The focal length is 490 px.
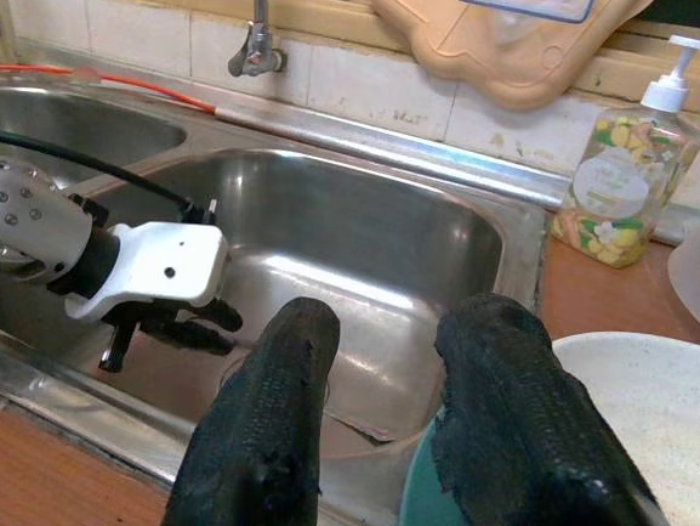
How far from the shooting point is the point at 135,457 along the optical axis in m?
0.20

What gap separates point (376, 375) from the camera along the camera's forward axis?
1.611 feet

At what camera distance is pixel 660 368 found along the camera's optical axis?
0.21m

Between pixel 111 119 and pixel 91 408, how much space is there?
0.53 metres

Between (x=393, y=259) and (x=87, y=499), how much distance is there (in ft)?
1.36

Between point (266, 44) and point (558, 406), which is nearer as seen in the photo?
point (558, 406)

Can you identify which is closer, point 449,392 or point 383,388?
point 449,392

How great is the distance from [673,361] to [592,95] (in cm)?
39.0

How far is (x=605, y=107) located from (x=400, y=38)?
0.785ft

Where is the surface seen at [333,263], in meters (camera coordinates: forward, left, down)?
(0.593, 0.021, 0.000)

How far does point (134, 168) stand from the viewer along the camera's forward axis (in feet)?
1.58

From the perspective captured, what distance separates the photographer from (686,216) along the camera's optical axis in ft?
1.62

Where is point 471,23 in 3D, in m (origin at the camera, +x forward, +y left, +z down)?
(0.512, -0.127, -0.251)

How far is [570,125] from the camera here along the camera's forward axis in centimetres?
52.5

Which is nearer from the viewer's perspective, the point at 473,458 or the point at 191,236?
the point at 473,458

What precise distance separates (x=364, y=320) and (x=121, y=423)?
35.7 centimetres

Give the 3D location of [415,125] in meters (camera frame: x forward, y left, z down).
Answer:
(0.595, -0.079, -0.167)

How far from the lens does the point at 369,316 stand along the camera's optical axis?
1.826 ft

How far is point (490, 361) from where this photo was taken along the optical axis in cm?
7.7

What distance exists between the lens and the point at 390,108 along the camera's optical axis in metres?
0.60

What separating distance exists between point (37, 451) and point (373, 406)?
30.6cm

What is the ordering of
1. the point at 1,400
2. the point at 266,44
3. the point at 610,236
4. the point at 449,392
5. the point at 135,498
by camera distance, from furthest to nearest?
1. the point at 266,44
2. the point at 610,236
3. the point at 1,400
4. the point at 135,498
5. the point at 449,392

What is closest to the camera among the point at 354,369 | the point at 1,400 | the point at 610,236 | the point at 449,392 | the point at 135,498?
the point at 449,392
